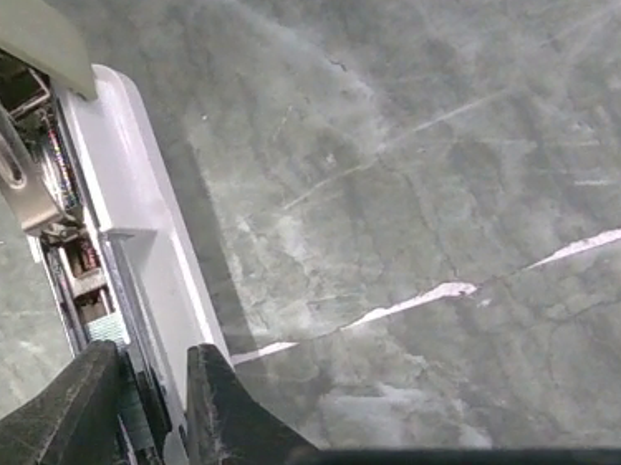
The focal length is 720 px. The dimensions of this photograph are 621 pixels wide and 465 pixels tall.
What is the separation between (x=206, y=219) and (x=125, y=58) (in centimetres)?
4.6

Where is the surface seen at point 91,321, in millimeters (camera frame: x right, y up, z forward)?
(-47, -19, 148)

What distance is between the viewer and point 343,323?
0.540 feet

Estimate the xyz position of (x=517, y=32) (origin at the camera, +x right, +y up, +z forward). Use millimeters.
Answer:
(42, 42, 163)

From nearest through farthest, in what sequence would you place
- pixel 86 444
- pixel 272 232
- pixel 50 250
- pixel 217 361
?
pixel 86 444 < pixel 217 361 < pixel 50 250 < pixel 272 232

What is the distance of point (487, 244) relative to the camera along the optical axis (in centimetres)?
16.1

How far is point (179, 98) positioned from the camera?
0.174 metres

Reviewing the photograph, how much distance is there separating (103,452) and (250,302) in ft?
0.187

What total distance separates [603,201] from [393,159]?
42mm

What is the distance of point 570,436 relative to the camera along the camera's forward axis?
156mm

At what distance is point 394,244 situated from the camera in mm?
164

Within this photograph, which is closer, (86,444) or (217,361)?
(86,444)

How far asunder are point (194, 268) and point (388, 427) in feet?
0.182

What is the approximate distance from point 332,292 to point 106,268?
51 mm

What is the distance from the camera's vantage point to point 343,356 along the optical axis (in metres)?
0.164

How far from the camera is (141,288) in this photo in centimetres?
15.4

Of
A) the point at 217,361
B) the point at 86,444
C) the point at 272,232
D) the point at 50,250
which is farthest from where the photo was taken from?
the point at 272,232

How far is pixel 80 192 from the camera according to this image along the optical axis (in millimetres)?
147

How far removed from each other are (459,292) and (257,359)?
0.154 ft

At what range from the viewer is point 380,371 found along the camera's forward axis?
0.533 ft

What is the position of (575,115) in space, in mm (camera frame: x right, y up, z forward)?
(53, 24, 160)

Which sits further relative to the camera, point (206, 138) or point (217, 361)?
point (206, 138)

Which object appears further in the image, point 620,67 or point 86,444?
point 620,67
